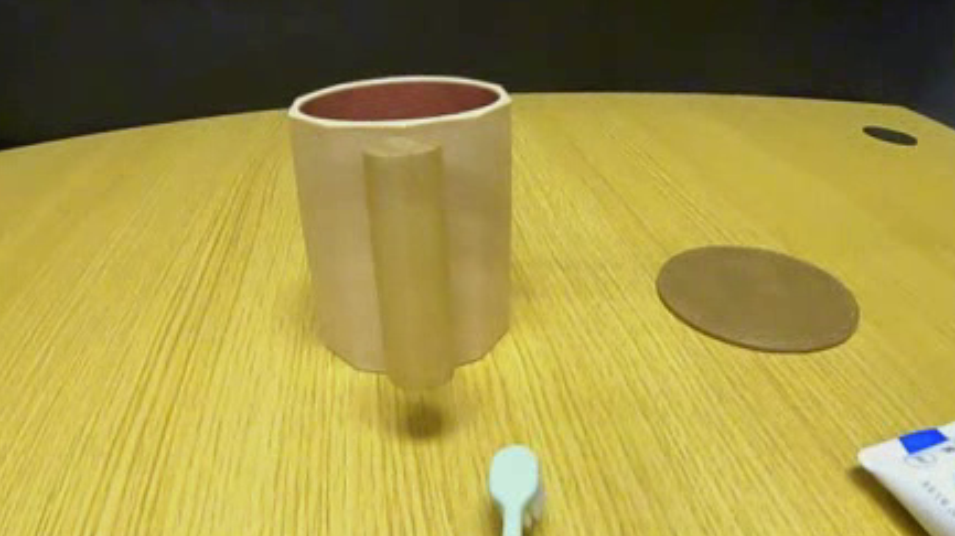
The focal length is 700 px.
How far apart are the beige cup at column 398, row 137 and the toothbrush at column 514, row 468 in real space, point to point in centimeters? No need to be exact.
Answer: ~11 cm.
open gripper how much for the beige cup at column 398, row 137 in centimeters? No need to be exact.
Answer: ~7 cm.
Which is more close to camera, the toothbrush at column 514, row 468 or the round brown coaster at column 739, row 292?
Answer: The toothbrush.
